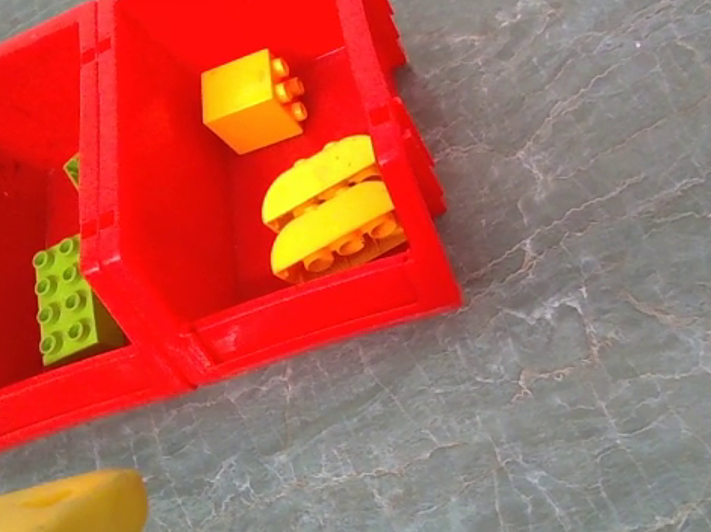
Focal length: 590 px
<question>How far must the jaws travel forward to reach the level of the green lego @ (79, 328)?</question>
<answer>17.3 centimetres.</answer>
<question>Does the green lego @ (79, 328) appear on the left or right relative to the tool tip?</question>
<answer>Left.</answer>
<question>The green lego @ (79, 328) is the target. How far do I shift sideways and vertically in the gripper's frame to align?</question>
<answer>Left: 17.5 centimetres / down: 7.2 centimetres.</answer>
